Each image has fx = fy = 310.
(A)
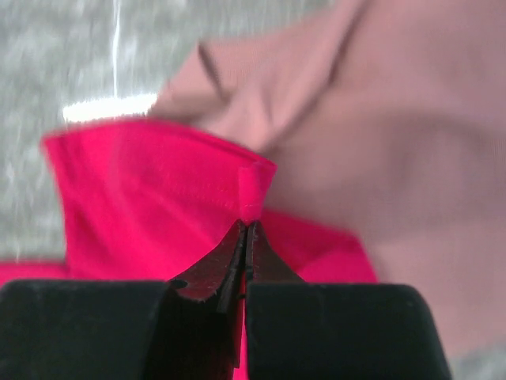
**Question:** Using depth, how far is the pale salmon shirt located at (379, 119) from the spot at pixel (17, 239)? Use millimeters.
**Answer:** approx. 254 mm

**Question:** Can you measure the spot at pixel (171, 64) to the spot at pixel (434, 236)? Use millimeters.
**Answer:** approx. 182 mm

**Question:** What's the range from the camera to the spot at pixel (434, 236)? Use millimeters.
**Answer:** approx. 183 mm

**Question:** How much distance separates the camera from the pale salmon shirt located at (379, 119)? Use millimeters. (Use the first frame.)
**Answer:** approx. 164 mm

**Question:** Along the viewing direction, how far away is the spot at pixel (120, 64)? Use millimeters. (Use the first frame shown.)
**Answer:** approx. 174 mm

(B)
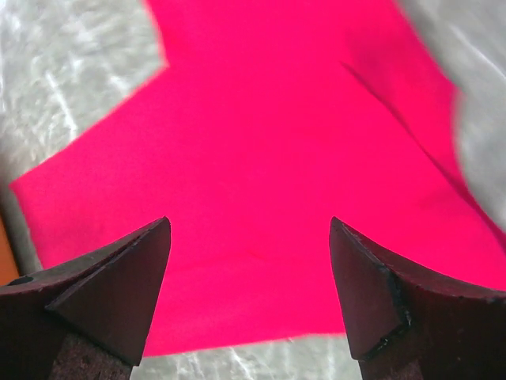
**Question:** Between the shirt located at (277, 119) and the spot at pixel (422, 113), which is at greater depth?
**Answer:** the shirt located at (277, 119)

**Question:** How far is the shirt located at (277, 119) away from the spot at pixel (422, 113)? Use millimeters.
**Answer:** approx. 129 mm

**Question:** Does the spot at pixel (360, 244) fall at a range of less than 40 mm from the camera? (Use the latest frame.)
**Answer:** no

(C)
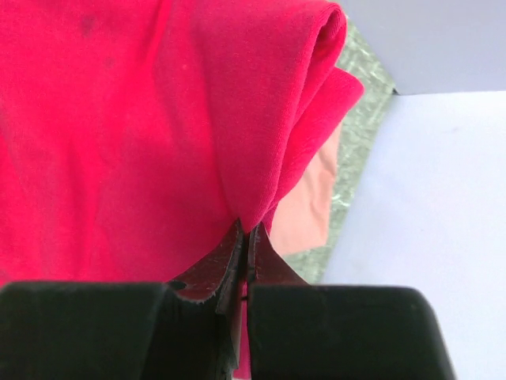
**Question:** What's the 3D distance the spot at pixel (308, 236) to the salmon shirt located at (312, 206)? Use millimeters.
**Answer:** approx. 41 mm

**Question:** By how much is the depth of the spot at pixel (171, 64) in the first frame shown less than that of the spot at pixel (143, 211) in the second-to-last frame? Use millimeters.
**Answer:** 244 mm

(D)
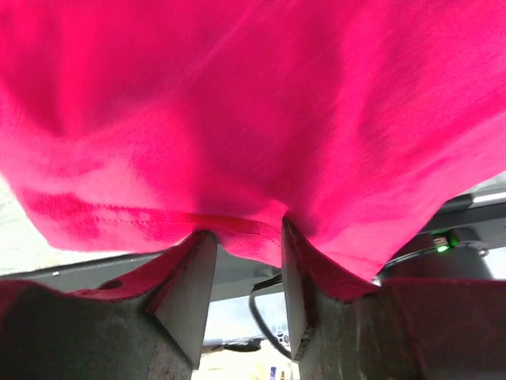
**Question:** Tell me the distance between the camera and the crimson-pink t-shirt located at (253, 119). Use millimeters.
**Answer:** approx. 95 mm

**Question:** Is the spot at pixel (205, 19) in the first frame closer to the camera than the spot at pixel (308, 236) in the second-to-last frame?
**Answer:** yes

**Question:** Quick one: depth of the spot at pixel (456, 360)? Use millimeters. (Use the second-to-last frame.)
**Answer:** approx. 359 mm

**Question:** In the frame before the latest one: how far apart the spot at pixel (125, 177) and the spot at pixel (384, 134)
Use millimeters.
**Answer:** approx. 474 mm

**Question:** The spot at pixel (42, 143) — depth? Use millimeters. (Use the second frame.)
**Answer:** approx. 493 mm

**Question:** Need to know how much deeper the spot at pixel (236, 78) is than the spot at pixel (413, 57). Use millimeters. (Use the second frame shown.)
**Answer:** approx. 66 mm

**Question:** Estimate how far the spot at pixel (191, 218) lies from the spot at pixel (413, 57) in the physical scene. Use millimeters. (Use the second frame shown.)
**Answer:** approx. 286 mm

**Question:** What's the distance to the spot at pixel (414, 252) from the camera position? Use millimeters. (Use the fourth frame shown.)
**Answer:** approx. 180 mm

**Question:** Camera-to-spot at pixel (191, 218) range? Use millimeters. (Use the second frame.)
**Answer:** approx. 383 mm

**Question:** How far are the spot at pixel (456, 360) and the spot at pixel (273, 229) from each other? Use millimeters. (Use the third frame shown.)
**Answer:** approx. 263 mm

